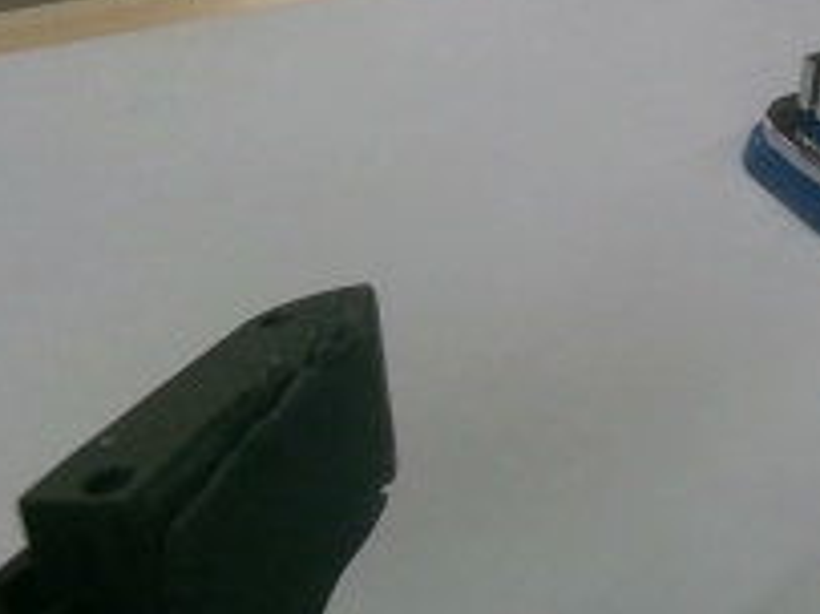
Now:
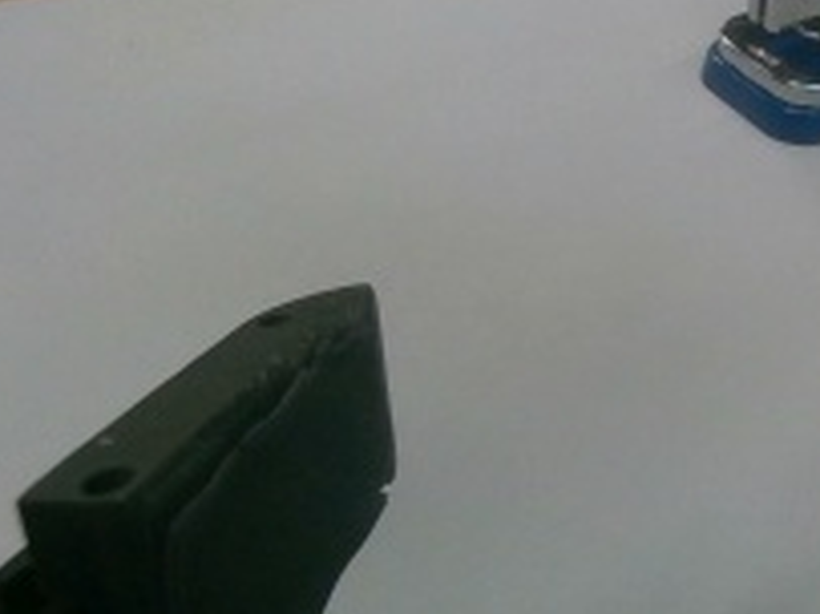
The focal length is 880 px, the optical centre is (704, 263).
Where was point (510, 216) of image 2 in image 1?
[540, 321]
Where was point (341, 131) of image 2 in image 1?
[356, 214]
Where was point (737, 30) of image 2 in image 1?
[783, 113]
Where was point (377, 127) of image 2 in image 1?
[395, 211]
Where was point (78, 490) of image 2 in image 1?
on the gripper
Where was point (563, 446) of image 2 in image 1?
[601, 612]
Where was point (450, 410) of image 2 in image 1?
[473, 562]
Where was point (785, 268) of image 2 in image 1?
out of view
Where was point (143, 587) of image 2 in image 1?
on the gripper
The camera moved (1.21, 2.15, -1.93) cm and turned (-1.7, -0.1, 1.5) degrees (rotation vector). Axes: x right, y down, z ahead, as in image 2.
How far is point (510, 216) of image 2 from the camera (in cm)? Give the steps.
In image 1: (540, 321)
Lens distortion: small
Corrected for the turn = (540, 321) rotated by (1.7, 0.1, -1.5) degrees = (543, 299)
Parallax in y = 299 - 216 = 83 px
Pixels from centre = 299 - 263 = 36 px
Depth = (focal length * move down - pixels from centre * move ahead) / parallax = (880 * 2.15 - 36 * (-1.93)) / 83 = (1892 - (-69.48)) / 83 = 1961.48 / 83 = 23.6 cm
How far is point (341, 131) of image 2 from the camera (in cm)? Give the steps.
In image 1: (356, 214)
Lens distortion: small
Corrected for the turn = (356, 214) rotated by (1.7, 0.1, -1.5) degrees = (356, 197)
Parallax in y = 197 - 131 = 66 px
Pixels from centre = 197 - 263 = -66 px
Depth = (focal length * move down - pixels from centre * move ahead) / parallax = (880 * 2.15 - (-66) * (-1.93)) / 66 = (1892 - 127.38) / 66 = 1764.62 / 66 = 26.7 cm
